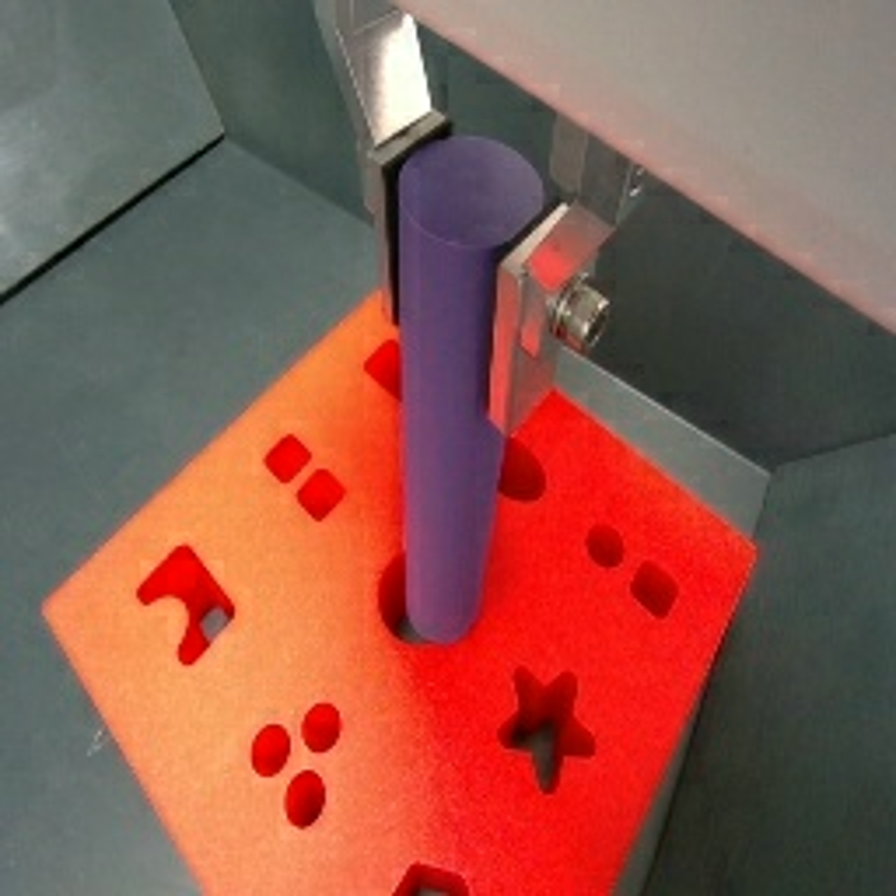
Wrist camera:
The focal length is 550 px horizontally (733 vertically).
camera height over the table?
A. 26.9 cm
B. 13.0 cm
A
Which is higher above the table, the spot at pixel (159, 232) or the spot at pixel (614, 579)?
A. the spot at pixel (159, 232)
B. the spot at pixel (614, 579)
B
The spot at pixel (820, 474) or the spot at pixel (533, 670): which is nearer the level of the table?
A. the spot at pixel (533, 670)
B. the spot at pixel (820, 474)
B
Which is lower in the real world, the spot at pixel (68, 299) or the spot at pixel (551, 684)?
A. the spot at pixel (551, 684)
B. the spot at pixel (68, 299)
B
